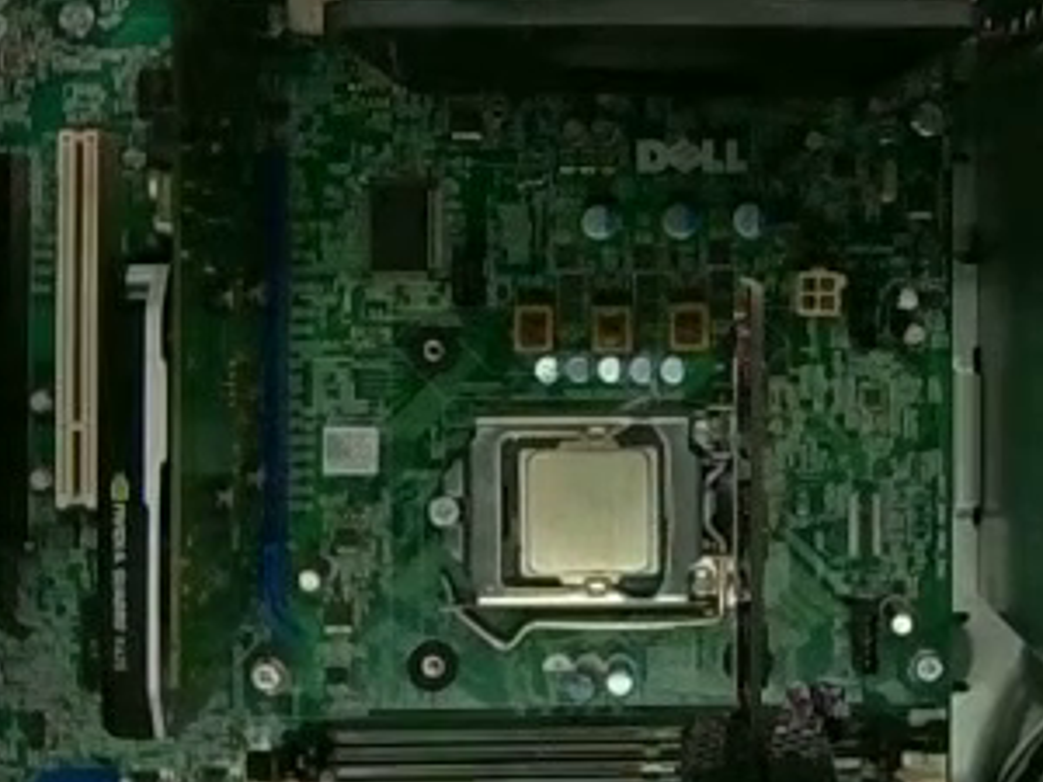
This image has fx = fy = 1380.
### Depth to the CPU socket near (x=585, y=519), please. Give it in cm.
32.4 cm.

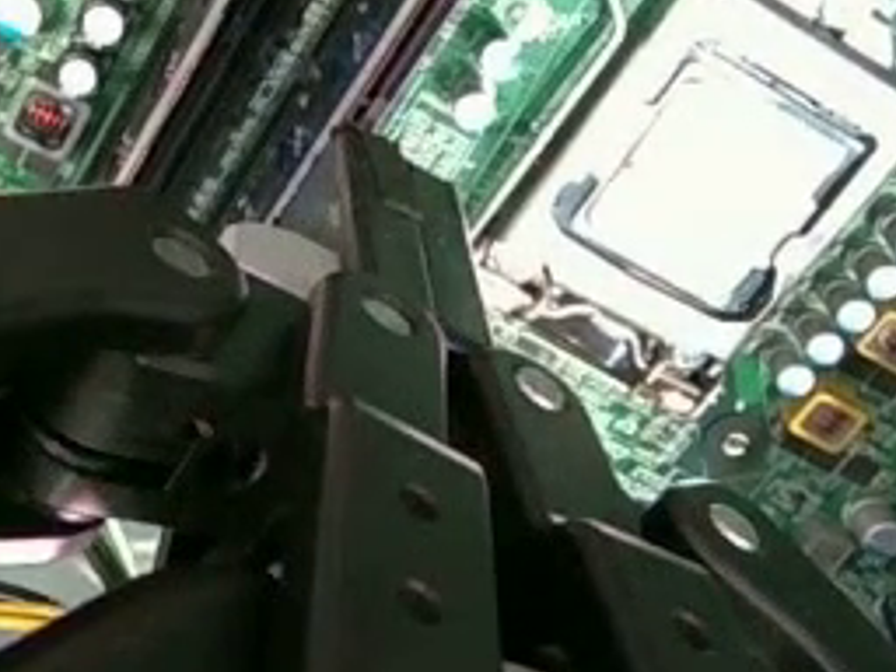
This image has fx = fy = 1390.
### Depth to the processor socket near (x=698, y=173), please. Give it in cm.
21.7 cm.

